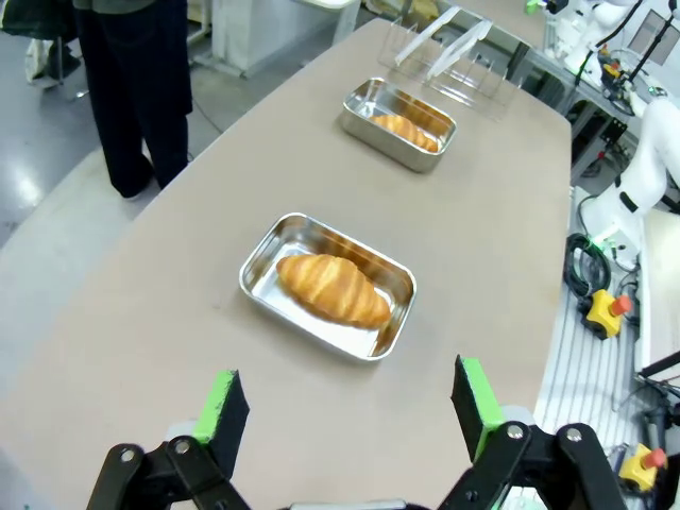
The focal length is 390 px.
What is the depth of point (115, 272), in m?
0.430
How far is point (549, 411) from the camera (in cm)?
59.7
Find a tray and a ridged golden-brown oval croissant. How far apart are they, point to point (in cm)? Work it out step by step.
Tray: at (295, 234), depth: about 48.4 cm
Ridged golden-brown oval croissant: at (329, 284), depth: about 43.6 cm
Offset in the image plane: about 7.4 cm
Depth offset = 48.4 - 43.6 = 4.8 cm
Total distance = sqrt(offset in the image plane^2 + depth offset^2) = sqrt(7.4^2 + 4.8^2) = 8.8 cm
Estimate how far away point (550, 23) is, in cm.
155.3
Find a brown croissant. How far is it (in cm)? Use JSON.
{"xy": [397, 124], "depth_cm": 61.3}
